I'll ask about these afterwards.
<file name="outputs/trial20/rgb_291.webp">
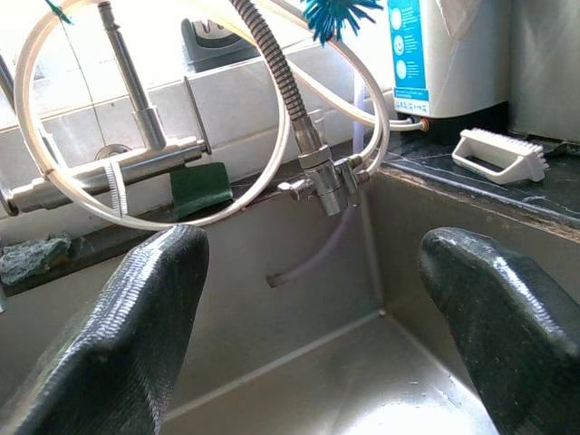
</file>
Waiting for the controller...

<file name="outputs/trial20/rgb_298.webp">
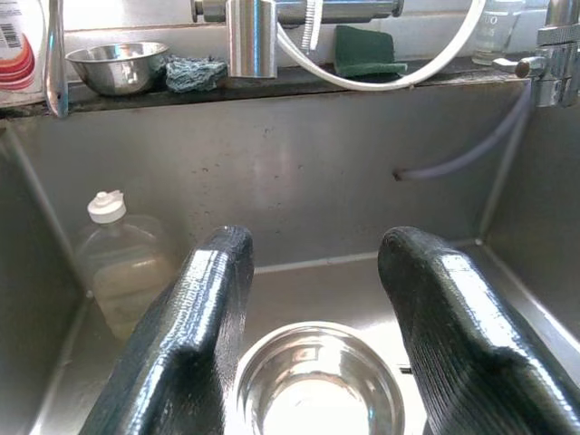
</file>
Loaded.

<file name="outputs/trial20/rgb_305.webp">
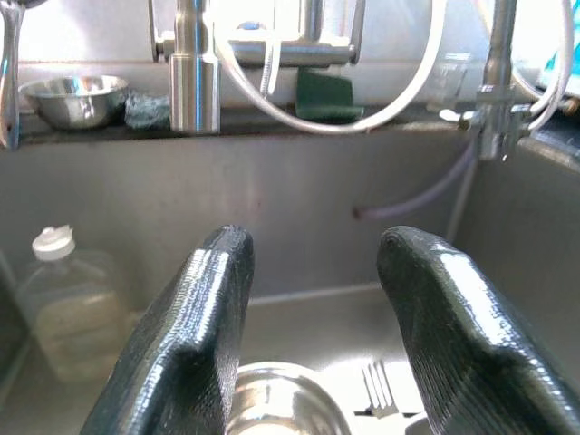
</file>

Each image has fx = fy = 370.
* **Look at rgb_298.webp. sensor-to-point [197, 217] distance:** 39.3 centimetres
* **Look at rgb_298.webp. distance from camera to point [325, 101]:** 34.8 centimetres
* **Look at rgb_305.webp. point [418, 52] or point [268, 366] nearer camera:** point [268, 366]
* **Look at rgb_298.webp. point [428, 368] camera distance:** 7.2 centimetres
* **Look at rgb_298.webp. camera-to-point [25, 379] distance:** 30.1 centimetres
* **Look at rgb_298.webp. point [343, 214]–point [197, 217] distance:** 16.9 centimetres
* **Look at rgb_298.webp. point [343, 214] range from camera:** 43.3 centimetres
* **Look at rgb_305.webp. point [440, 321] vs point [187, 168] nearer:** point [440, 321]
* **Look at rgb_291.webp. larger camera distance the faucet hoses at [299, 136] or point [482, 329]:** the faucet hoses at [299, 136]
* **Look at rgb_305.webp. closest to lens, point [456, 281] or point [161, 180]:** point [456, 281]
